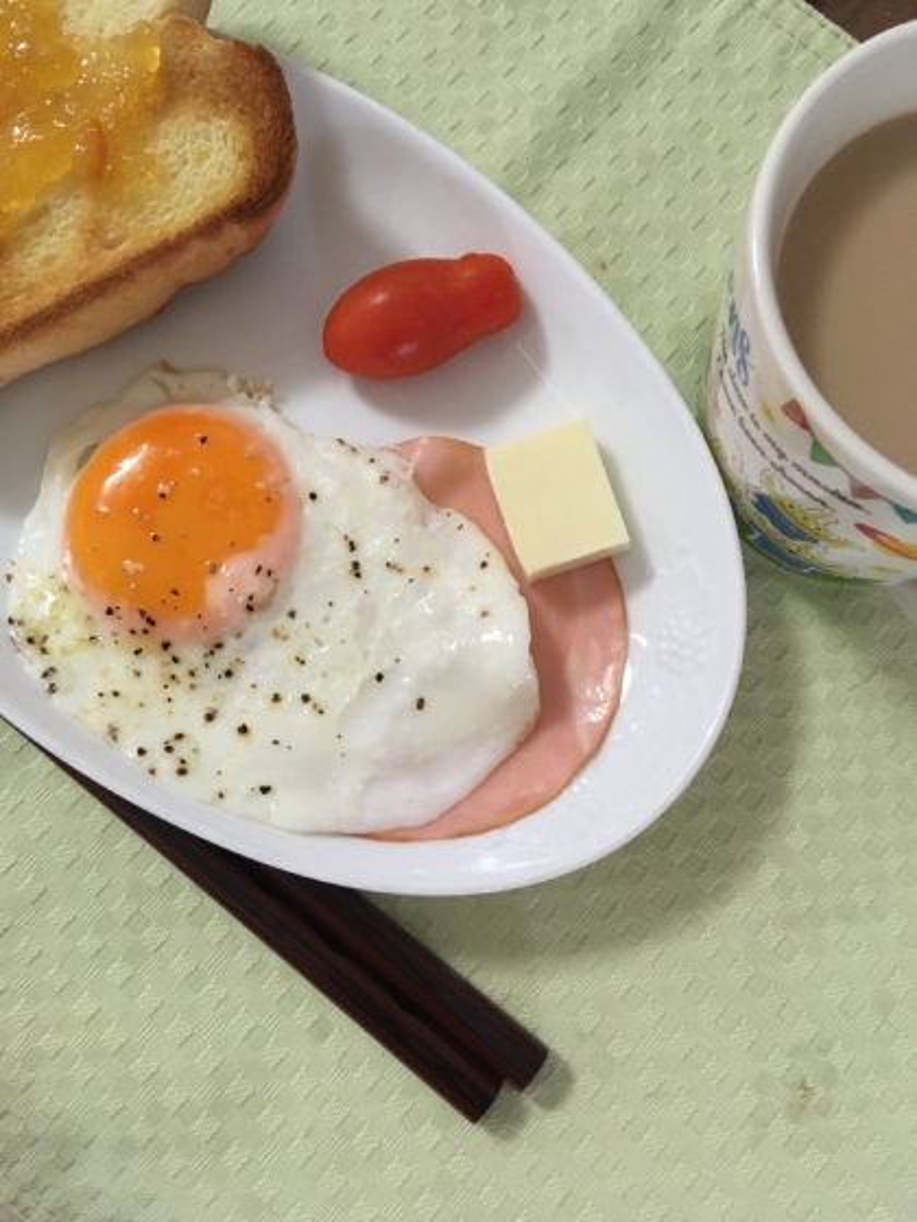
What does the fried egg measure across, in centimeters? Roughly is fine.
Maybe 6 cm.
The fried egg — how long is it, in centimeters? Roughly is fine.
Maybe 9 cm.
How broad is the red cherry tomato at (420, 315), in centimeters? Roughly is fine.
Best guess: 2 cm.
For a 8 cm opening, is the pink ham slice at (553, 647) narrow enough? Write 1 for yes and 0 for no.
1
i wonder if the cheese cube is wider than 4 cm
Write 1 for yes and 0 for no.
0
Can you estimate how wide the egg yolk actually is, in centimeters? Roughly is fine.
Approximately 4 cm.
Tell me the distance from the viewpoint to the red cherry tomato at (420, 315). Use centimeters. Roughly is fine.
25 cm.
